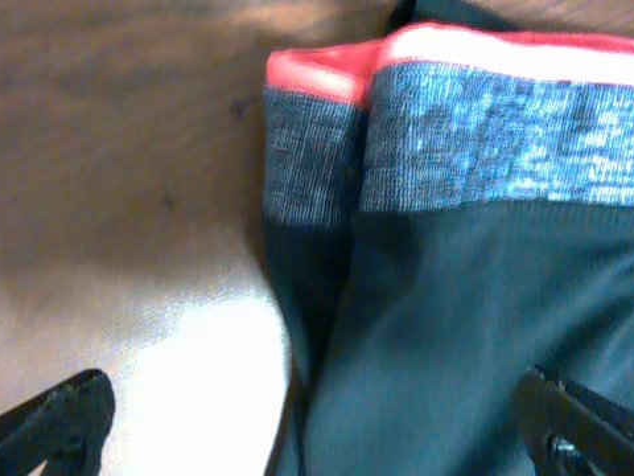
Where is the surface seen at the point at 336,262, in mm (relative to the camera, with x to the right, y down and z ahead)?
(6, 8, 144)

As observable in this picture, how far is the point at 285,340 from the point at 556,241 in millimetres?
107

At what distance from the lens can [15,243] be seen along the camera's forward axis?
0.13 metres

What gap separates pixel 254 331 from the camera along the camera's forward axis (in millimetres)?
151

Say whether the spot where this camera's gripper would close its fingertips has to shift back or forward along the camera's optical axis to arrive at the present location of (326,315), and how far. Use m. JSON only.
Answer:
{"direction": "forward", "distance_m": 0.053}

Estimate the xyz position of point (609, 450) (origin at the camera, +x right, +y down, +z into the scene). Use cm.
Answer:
(4.6, 3.4, 6.7)

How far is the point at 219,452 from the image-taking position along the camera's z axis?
0.15 meters

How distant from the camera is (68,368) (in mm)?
135

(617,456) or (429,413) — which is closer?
(617,456)

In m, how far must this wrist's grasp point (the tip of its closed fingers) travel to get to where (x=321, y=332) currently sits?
0.05

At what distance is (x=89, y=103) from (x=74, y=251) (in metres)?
0.05

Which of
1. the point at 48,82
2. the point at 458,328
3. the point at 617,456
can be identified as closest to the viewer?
the point at 617,456

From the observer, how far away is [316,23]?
15.0 cm

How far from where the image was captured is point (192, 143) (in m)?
0.14

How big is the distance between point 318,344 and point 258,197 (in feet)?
0.18

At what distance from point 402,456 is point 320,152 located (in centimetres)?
11.0

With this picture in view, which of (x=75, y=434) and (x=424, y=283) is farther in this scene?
(x=424, y=283)

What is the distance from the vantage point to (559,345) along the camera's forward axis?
16.8cm

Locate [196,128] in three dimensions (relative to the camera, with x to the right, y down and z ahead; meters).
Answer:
(-0.040, -0.036, 0.141)

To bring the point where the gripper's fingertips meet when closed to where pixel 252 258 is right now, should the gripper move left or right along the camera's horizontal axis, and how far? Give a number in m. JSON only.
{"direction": "left", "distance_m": 0.021}

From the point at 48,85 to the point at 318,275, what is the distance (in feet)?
0.34

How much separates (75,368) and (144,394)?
23 millimetres

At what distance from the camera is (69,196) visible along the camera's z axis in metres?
0.13

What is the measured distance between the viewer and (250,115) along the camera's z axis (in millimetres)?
146

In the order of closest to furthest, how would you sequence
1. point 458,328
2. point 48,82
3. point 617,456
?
point 617,456, point 48,82, point 458,328

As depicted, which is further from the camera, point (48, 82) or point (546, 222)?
point (546, 222)

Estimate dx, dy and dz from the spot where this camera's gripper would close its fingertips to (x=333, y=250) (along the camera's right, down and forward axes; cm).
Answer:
(0.7, -3.0, 4.8)
